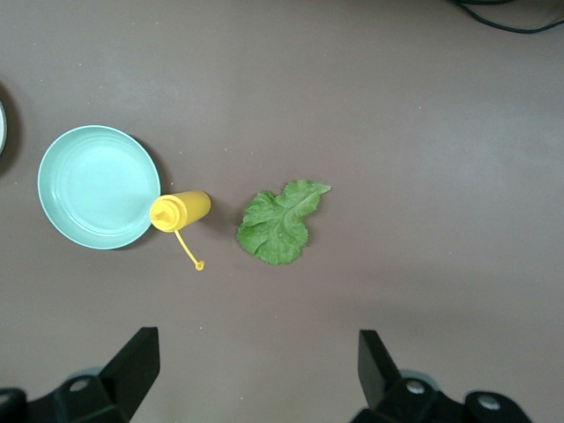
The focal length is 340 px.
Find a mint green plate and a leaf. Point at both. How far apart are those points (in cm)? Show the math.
Mint green plate: at (99, 185), depth ≈ 56.0 cm
Leaf: at (273, 231), depth ≈ 55.9 cm
Difference across the image ≈ 29.8 cm
Depth difference = 56.0 − 55.9 = 0.1 cm
Distance = √(difference across the image² + depth difference²) = √(29.8² + 0.1²) = 29.8 cm
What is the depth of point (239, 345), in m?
0.601
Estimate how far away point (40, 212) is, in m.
0.575
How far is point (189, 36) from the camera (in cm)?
53.1
